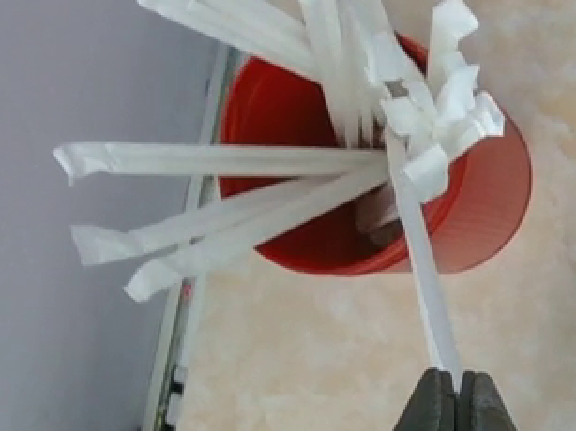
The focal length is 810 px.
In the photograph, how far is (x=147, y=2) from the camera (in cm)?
30.5

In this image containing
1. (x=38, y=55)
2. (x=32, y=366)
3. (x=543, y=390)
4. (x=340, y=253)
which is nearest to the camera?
(x=340, y=253)

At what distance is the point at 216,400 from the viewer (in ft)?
1.732

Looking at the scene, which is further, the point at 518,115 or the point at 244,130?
the point at 518,115

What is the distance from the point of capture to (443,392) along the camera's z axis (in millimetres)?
123

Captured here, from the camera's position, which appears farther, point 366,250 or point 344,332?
point 344,332

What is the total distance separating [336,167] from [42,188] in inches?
7.71

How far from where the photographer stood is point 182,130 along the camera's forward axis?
58.3 centimetres

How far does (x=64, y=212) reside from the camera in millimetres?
510

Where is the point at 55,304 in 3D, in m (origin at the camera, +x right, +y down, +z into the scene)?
(-0.136, 0.055, 0.520)

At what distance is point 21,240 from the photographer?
488mm

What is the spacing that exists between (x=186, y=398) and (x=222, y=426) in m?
0.031

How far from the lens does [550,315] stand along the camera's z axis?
0.430 meters

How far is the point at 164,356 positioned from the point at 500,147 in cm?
32.2

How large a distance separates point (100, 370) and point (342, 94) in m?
0.306

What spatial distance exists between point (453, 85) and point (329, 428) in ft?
0.976

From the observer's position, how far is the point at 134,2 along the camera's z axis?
1.711 feet

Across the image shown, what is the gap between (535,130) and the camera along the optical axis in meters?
0.440

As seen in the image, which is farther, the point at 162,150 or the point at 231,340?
the point at 231,340

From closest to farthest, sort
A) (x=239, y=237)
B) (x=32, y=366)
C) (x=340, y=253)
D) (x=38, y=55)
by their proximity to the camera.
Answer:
1. (x=239, y=237)
2. (x=340, y=253)
3. (x=38, y=55)
4. (x=32, y=366)

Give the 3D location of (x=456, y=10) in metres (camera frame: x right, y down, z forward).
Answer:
(0.054, -0.066, 0.261)

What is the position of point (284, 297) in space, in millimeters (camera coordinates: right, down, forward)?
(-1, 51, 509)

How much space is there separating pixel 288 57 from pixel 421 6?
17.6cm
